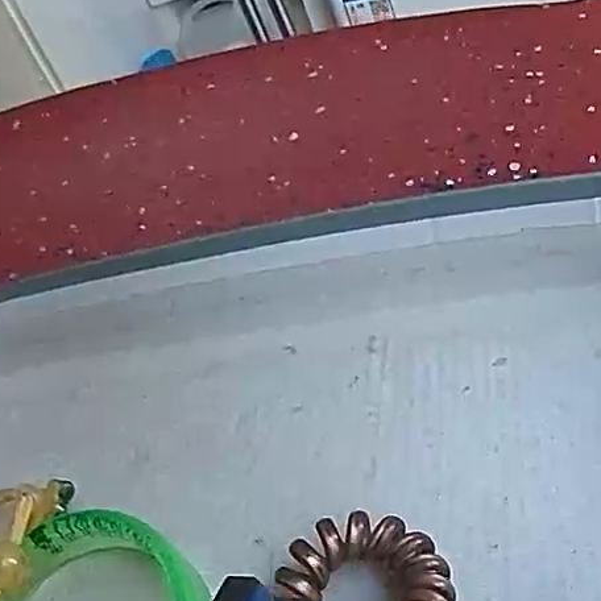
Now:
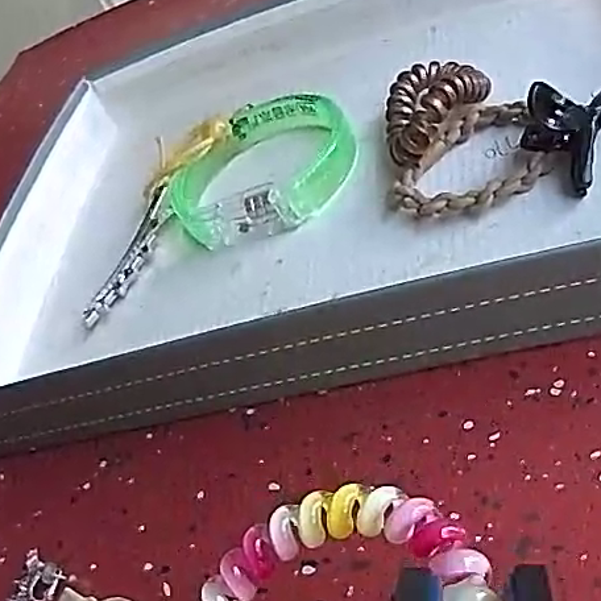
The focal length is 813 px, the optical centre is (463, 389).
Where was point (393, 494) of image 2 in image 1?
out of view
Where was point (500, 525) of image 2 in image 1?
out of view
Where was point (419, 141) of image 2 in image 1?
out of view
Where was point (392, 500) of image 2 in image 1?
out of view
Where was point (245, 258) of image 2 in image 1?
out of view
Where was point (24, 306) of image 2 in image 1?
out of view
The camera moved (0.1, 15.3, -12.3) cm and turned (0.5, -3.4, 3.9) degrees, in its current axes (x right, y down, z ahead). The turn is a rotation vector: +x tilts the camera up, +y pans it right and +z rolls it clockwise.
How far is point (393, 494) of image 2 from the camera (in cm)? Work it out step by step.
Match in image 1: out of view, so can't triangulate
Estimated depth ≈ 13.9 cm
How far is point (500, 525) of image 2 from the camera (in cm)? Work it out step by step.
Match in image 1: out of view, so can't triangulate
Estimated depth ≈ 19.5 cm
